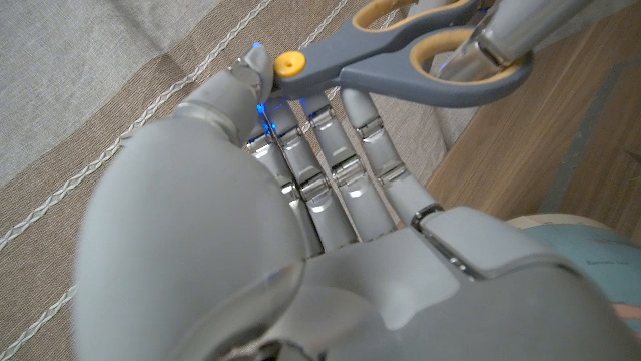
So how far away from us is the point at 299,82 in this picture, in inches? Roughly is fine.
Maybe 4 in.

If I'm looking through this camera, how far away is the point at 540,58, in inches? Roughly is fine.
Depth: 22 in.

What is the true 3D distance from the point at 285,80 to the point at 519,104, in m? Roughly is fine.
Best guess: 0.62 m.

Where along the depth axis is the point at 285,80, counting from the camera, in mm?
Approximately 98 mm.

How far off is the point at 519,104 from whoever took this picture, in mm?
Its depth is about 495 mm.

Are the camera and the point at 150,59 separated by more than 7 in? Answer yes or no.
Yes.

